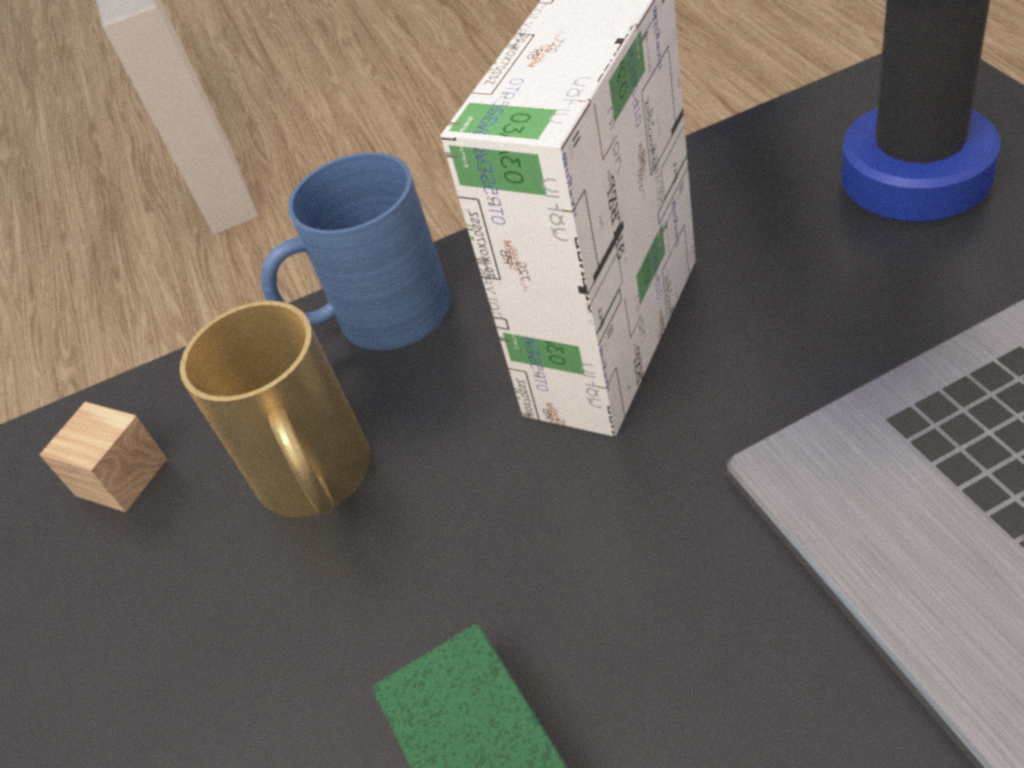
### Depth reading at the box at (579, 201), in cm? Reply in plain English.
Seen from the camera, the box at (579, 201) lies at a depth of 47.7cm.

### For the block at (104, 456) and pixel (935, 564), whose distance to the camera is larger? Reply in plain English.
Between pixel (935, 564) and the block at (104, 456), the one that lies farther from the camera is the block at (104, 456).

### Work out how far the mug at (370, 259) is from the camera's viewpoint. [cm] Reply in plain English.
The photo places the mug at (370, 259) at a depth of 62.7cm.

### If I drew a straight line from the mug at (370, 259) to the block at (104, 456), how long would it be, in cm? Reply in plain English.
The real-world distance between the mug at (370, 259) and the block at (104, 456) is approximately 20.1cm.

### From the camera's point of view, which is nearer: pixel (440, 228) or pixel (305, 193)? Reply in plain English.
Of pixel (305, 193) and pixel (440, 228), the one nearer the lens is pixel (305, 193).

